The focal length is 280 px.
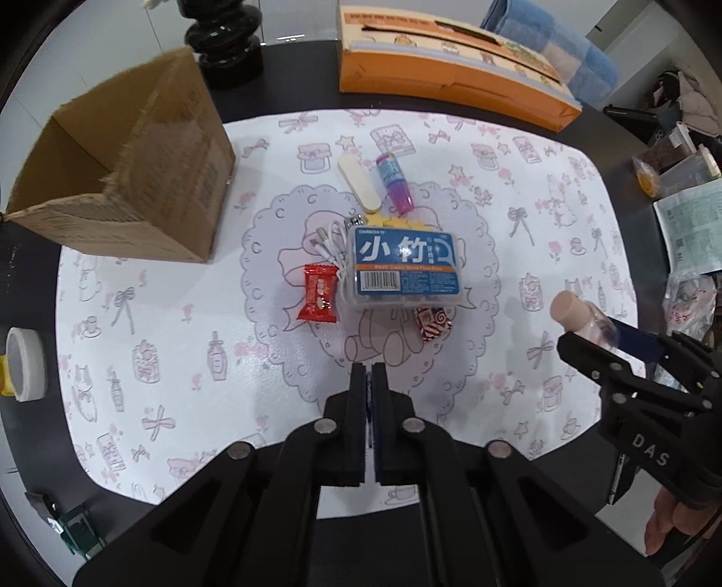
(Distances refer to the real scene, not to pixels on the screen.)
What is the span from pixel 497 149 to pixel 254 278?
300 mm

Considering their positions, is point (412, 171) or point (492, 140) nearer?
point (412, 171)

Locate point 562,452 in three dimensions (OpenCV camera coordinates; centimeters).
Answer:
(23.1, 18.2, 22.9)

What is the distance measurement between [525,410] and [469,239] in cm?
17.9

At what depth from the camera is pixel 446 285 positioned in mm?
190

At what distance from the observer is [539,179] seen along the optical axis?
272 millimetres

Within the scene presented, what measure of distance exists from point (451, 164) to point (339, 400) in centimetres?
25.4

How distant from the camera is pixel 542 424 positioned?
0.754 ft

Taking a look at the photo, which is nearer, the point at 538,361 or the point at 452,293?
the point at 452,293

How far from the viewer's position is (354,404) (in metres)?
0.095

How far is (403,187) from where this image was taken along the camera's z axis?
0.223 metres

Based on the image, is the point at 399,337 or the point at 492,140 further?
the point at 492,140

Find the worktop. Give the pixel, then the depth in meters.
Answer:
(451, 104), 0.270 meters

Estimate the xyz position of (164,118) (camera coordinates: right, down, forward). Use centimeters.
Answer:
(-10.7, -9.5, 9.2)

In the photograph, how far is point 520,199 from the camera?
26.1cm

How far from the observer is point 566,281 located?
0.257 m

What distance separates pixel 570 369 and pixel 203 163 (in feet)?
1.296

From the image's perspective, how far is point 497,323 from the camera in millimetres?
235
